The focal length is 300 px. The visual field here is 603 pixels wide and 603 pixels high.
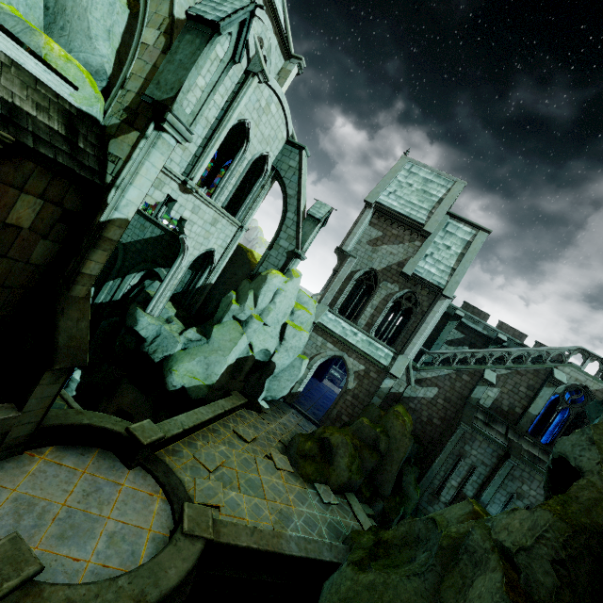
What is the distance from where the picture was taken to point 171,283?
1739 cm

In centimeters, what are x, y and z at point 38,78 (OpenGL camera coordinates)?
(-552, 467, -632)

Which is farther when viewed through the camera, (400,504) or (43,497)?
(400,504)

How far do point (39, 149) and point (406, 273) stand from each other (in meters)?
19.9

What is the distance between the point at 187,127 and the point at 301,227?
37.4ft

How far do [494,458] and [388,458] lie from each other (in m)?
7.38

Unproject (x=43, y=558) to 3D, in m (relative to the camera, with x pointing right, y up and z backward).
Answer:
(-5.54, -5.52, -6.48)

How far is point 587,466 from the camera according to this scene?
22.1 ft

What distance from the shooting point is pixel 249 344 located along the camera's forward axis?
695 inches

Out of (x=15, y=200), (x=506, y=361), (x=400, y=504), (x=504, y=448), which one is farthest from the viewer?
(x=506, y=361)

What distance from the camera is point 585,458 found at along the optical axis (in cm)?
692

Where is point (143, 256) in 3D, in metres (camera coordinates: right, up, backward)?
(-11.34, 3.21, -21.66)

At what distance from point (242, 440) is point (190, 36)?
15132 millimetres

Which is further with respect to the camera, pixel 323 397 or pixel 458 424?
pixel 323 397

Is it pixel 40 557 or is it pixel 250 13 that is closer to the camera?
pixel 40 557

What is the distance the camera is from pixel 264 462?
1393cm

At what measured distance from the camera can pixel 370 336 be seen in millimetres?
21875

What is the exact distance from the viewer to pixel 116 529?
7.83m

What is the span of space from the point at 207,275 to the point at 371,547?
16461mm

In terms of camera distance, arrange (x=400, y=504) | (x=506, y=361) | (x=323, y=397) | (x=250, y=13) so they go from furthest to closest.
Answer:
(x=323, y=397) > (x=506, y=361) > (x=400, y=504) > (x=250, y=13)

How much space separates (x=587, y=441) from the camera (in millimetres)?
7137

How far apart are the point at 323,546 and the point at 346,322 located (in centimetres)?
1420

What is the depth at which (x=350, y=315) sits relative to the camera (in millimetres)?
33000
